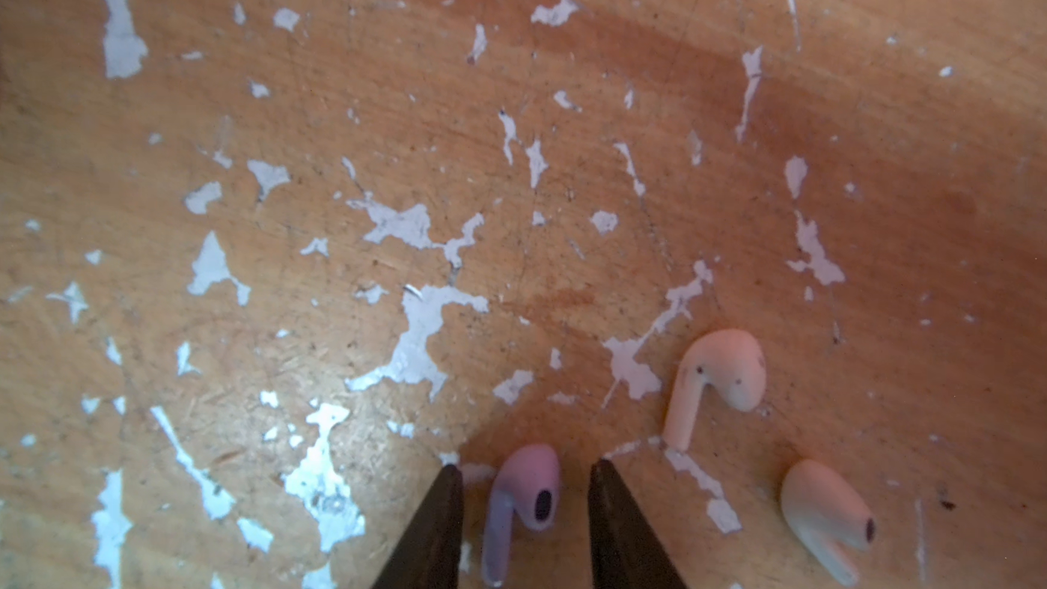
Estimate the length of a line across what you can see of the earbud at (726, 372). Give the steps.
True span ≈ 2.5 cm
Opposite edges: (667, 410), (761, 351)
Span in the image = √((761 - 667)² + (410 - 351)²) = 111 px
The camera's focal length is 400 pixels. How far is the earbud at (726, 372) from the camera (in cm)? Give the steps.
Distance from the camera = focal length · true span / span in the image = 400 · 2.5 / 111 = 9.0 cm
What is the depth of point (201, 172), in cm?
9.5
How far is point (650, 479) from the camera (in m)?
0.102
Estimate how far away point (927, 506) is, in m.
0.106
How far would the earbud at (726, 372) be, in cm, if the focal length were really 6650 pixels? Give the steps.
Distance from the camera = focal length · true span / span in the image = 6650 · 2.5 / 111 = 149.8 cm
